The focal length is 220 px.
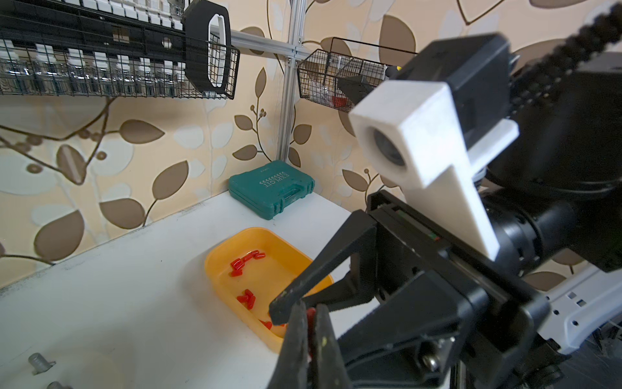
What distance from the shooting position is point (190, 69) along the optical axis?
357 millimetres

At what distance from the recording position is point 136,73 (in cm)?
30.3

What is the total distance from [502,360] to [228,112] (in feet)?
2.293

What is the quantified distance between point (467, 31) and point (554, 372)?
1.994ft

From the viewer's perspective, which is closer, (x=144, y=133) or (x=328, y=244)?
(x=328, y=244)

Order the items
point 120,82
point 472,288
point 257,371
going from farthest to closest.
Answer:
point 257,371, point 120,82, point 472,288

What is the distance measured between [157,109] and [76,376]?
1.484 ft

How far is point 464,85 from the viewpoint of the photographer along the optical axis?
0.224 feet

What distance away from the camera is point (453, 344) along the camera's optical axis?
0.093 m

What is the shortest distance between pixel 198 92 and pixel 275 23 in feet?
1.359

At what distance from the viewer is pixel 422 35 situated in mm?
541

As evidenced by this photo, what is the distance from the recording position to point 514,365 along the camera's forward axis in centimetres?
9.4

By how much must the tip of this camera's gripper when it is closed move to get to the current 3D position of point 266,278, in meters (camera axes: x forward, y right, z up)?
(0.382, -0.096, -0.123)

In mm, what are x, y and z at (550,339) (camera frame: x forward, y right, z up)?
(310, 345, -196)

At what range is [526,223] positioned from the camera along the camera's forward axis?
5.08 inches

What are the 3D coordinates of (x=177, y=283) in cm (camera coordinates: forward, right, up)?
(43.6, -26.7, -16.9)

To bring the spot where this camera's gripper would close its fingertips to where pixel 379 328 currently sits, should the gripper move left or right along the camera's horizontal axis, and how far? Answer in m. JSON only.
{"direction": "right", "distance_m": 0.030}

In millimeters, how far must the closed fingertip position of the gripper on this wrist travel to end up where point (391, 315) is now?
36

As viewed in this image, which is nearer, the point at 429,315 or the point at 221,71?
the point at 429,315

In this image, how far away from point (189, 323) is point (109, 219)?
1.005 feet

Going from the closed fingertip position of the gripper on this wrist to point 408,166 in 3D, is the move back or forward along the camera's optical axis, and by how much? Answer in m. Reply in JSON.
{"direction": "back", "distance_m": 0.023}

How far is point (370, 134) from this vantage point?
3.32 inches

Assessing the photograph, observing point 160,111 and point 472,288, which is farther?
point 160,111

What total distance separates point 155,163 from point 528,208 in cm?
64.6

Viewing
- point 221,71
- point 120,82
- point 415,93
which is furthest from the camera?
point 221,71

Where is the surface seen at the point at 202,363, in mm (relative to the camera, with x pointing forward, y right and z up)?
(339, -169, -248)

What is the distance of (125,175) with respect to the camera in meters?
0.482
